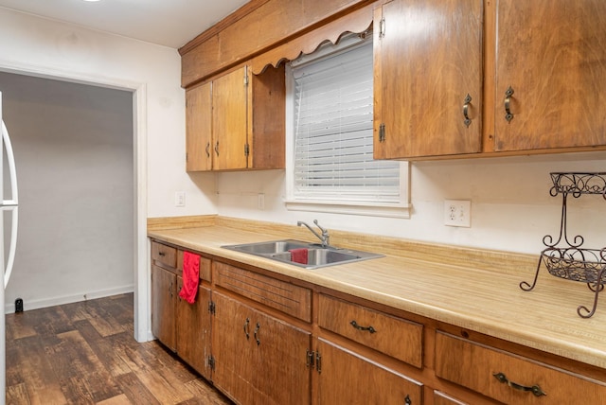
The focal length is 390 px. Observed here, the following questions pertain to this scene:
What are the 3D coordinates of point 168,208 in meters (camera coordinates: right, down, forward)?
(-1.10, 0.05, 3.16)

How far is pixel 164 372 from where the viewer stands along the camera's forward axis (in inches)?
99.4

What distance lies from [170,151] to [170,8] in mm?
1113

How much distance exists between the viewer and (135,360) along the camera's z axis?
106 inches

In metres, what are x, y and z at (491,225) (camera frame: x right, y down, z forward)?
(0.78, 0.10, 1.59)

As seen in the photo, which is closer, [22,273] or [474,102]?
[474,102]

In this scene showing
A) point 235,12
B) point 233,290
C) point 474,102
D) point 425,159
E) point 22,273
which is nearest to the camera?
point 474,102

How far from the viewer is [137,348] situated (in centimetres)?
289

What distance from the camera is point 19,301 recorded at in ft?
11.9

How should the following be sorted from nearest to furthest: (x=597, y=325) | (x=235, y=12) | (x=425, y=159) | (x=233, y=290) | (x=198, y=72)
(x=597, y=325) < (x=425, y=159) < (x=233, y=290) < (x=235, y=12) < (x=198, y=72)

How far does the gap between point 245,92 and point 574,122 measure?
188cm

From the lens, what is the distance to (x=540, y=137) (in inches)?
45.4

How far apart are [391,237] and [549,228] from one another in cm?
72

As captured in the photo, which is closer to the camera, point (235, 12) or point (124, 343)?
point (235, 12)

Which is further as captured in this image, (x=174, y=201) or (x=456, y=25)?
(x=174, y=201)

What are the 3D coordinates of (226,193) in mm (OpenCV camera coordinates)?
(-649, -77, 3297)

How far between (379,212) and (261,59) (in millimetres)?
1179

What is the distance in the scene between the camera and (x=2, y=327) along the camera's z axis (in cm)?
179

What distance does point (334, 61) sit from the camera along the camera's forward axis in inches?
91.5

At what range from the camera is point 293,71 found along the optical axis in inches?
103

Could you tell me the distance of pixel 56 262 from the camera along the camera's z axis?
12.7 ft

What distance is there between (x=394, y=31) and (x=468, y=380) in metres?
1.27

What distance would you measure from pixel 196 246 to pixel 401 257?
46.5 inches
